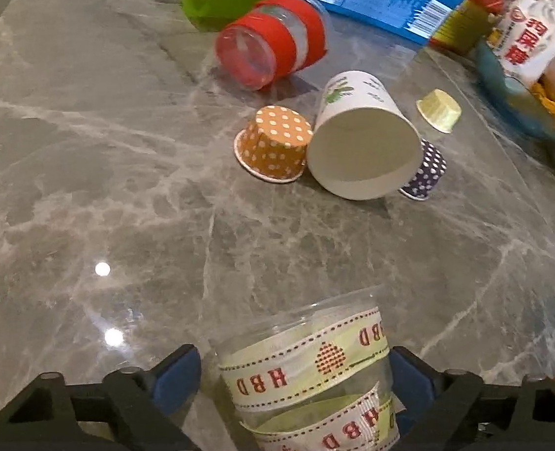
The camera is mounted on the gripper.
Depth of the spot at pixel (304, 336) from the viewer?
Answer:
Looking through the camera, the spot at pixel (304, 336) is about 108 mm away.
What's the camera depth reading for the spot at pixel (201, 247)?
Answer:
The camera sees the spot at pixel (201, 247) at a depth of 186 mm.
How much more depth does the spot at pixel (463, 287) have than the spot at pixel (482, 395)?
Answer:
The depth of the spot at pixel (463, 287) exceeds that of the spot at pixel (482, 395) by 168 mm.
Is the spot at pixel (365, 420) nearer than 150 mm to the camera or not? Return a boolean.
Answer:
True
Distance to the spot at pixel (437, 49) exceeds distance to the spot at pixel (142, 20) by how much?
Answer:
The distance from the camera to the spot at pixel (437, 49) minus the distance to the spot at pixel (142, 20) comes out to 272 mm.
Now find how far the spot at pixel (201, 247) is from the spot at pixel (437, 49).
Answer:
The spot at pixel (437, 49) and the spot at pixel (201, 247) are 590 mm apart.
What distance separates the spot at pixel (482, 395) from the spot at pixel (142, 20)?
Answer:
The 3D distance between the spot at pixel (482, 395) and the spot at pixel (142, 20) comes to 360 mm.
